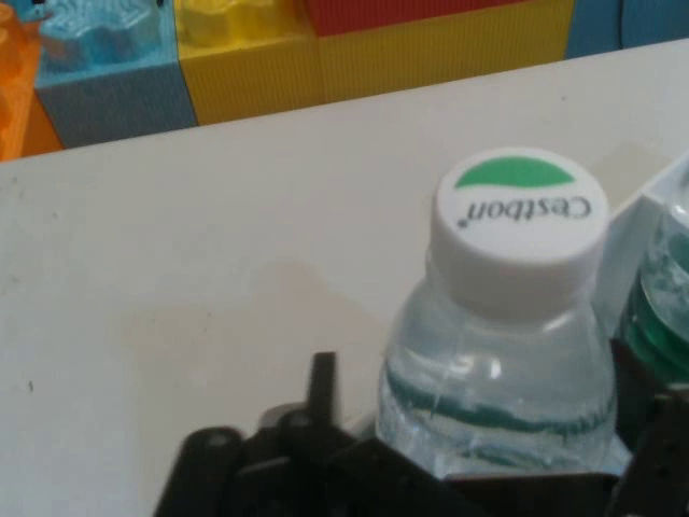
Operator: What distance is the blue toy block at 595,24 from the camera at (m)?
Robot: 0.782 meters
